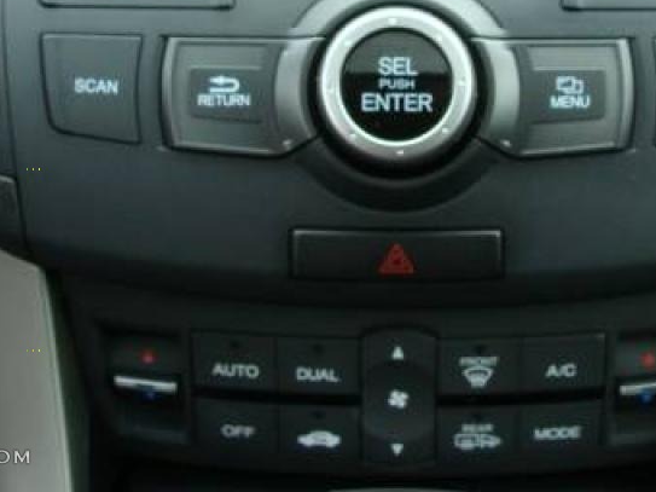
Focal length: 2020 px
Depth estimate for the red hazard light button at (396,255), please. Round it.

approx. 63 cm

